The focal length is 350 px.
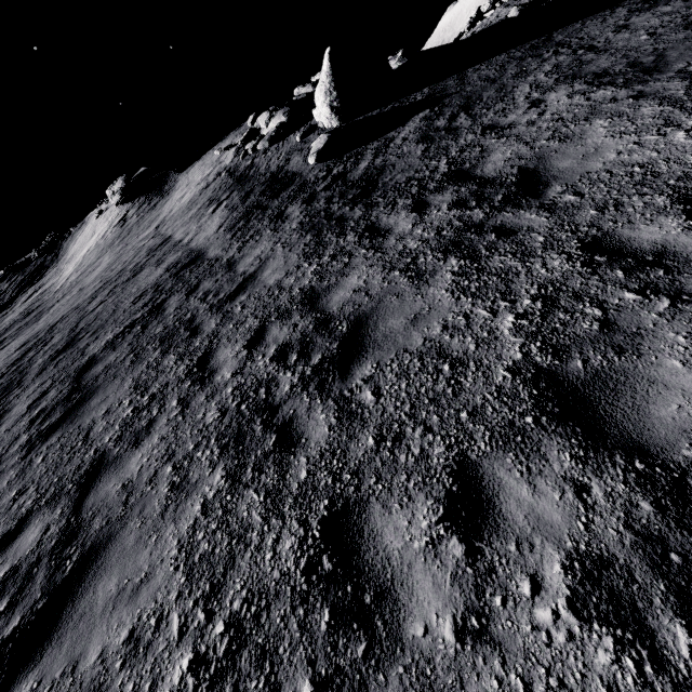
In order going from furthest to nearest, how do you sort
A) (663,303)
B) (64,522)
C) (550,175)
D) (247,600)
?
(550,175)
(64,522)
(663,303)
(247,600)

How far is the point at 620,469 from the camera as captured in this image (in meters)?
2.33

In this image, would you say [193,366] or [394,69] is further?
[394,69]

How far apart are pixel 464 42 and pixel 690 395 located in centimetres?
1700

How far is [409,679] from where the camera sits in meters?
2.00

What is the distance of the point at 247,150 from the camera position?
16.6 m

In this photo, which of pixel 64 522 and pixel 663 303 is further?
pixel 64 522

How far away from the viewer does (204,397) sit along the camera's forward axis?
5.07 metres

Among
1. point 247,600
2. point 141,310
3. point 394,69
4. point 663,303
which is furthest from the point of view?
point 394,69

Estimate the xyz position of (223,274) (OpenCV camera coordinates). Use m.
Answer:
(-3.11, -1.82, 8.78)

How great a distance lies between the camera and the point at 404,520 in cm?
266

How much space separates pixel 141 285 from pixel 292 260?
20.5 feet

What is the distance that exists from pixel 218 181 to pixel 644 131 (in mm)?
16005

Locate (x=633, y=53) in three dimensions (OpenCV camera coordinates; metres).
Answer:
(6.31, -6.43, 7.61)

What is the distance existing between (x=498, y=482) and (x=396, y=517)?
2.70ft

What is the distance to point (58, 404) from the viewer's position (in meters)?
7.04

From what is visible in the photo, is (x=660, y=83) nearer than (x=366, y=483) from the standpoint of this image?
No

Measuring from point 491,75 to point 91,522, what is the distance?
14310 mm

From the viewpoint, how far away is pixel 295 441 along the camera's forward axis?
371 cm

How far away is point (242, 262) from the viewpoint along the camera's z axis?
879cm

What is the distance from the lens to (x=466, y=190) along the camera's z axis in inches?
255

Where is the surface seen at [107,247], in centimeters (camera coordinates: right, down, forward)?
(-1267, -526, 1839)

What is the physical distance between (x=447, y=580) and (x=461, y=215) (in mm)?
5341
